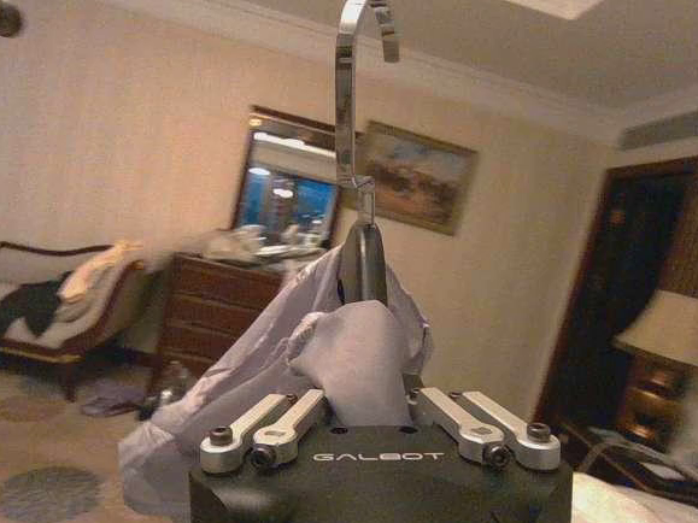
[request] Distance from camera to point <556, 416> minus distance to point <617, 71>: what is it?
1. 0.60 m 2. 0.28 m
[reply] 1
[request] Distance from camera to point <34, 115> minus distance to point <641, 501>: what is it?
1. 0.53 m 2. 1.64 m 3. 0.93 m 4. 2.89 m
[reply] 2
[request] Distance from camera to point <262, 6> minus distance to point <598, 23>: what is it?
1. 1.23 m 2. 0.72 m
[reply] 2
[request] Point <254, 10> is how far from the camera?
1. 1.80 m 2. 3.17 m
[reply] 2
